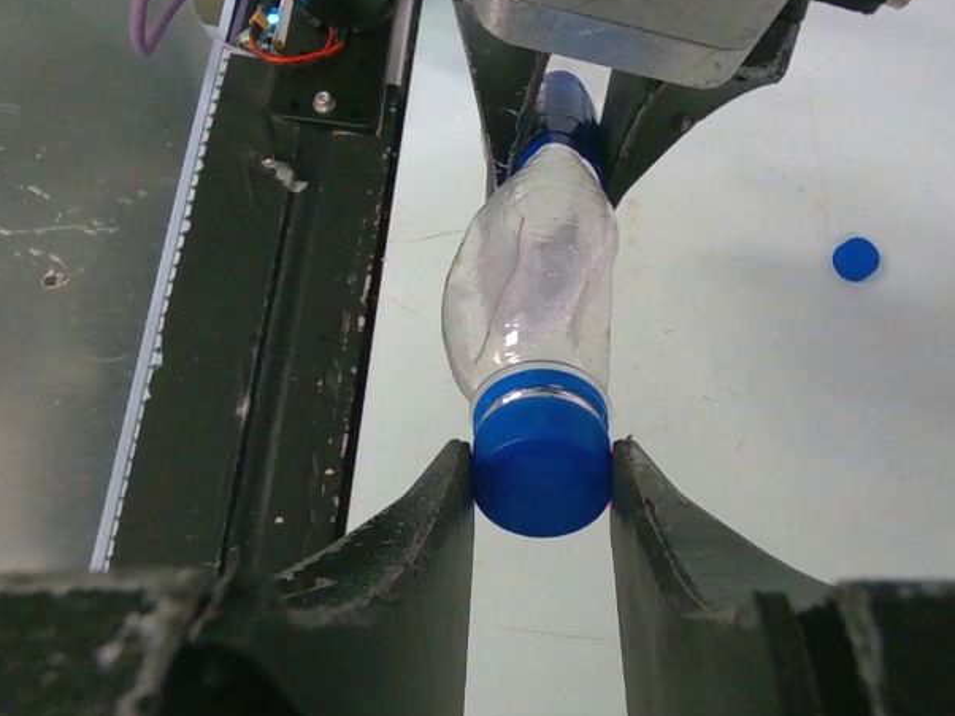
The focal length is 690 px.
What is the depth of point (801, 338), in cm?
47.2
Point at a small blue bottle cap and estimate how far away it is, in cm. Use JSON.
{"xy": [543, 440], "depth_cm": 13.4}
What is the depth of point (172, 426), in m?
0.40
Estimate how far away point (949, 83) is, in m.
0.55
